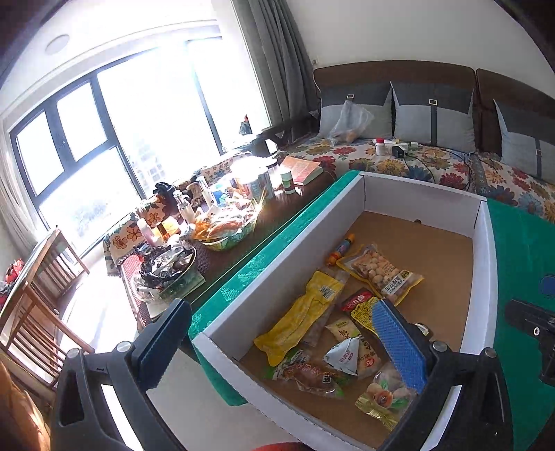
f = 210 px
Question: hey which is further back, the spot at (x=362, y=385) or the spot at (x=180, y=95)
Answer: The spot at (x=180, y=95).

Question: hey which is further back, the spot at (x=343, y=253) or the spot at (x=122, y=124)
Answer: The spot at (x=122, y=124).

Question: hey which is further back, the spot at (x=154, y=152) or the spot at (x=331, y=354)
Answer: The spot at (x=154, y=152).

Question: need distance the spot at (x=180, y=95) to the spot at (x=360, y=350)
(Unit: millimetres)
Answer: 2478 mm.

